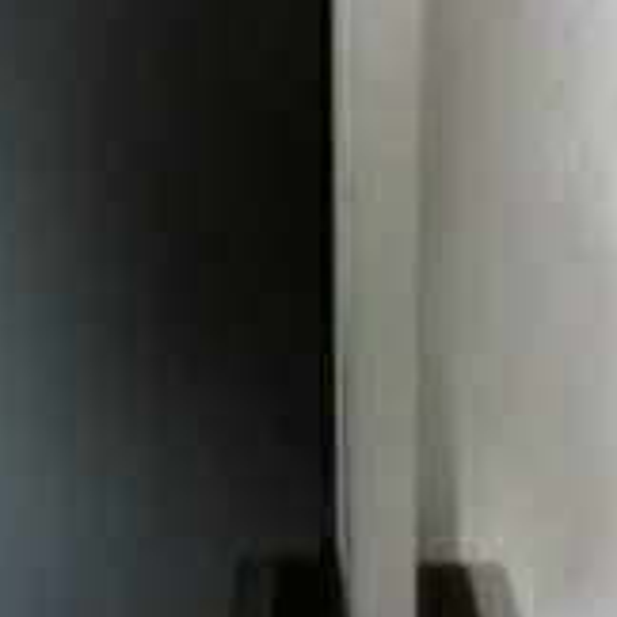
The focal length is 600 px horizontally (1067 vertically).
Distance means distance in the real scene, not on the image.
dist the spot at pixel (55,413) to the spot at pixel (123,253) - 2.0 centimetres
depth to the spot at pixel (55,413) - 10.1 centimetres
camera depth of the spot at pixel (314,272) - 9.7 centimetres
lens-to-spot at pixel (123,253) distance - 9.7 centimetres
